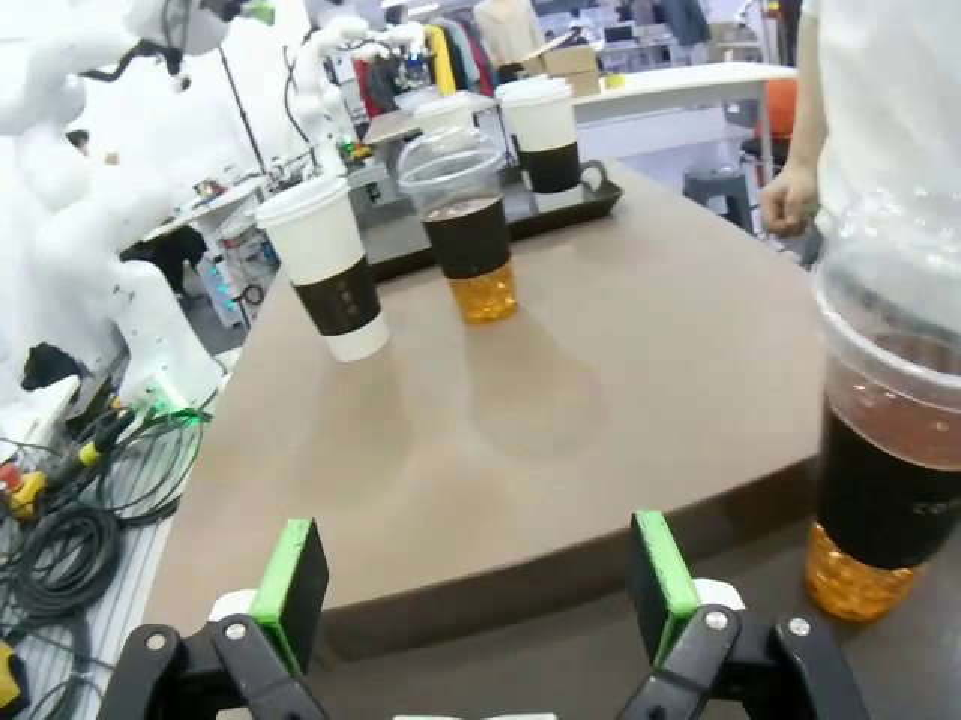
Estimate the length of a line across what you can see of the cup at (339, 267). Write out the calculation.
Physical span ≈ 7.1 cm
Edges: (292, 281), (367, 260)
Span in the image = √((367 − 292)² + (281 − 260)²) = 78 px
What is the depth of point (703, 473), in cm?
29.7
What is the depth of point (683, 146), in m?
4.340
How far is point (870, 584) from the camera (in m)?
0.167
